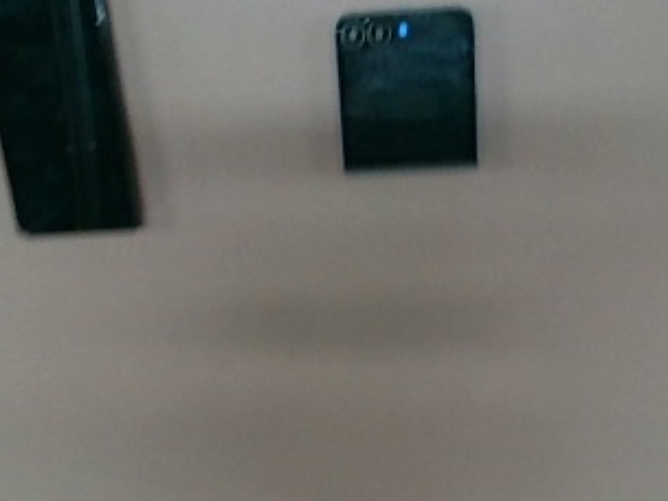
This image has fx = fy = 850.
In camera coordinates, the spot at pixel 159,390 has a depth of 52 cm.
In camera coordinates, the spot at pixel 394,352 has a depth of 50 cm.
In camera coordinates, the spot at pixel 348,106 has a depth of 45 cm.
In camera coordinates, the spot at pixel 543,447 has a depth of 52 cm.
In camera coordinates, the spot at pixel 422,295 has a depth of 49 cm.
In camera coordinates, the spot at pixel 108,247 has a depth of 49 cm.
